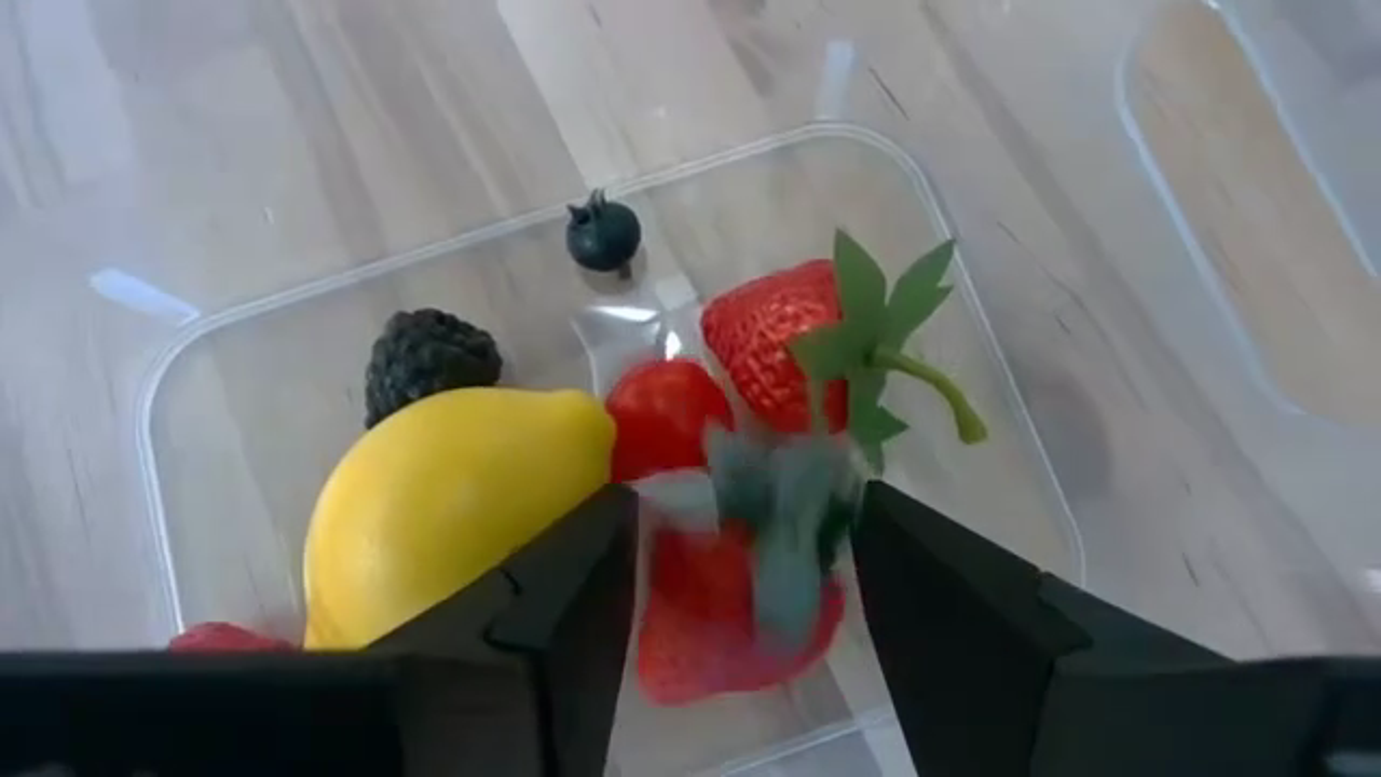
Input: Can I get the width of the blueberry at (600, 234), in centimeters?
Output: 1.4cm
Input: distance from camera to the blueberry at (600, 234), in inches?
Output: 5.1in
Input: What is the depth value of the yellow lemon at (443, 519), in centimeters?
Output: 9.6cm
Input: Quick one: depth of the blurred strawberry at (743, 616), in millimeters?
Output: 103mm
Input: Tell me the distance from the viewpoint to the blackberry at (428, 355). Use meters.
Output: 0.119m
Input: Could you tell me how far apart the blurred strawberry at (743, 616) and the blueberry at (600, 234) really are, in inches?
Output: 2.9in
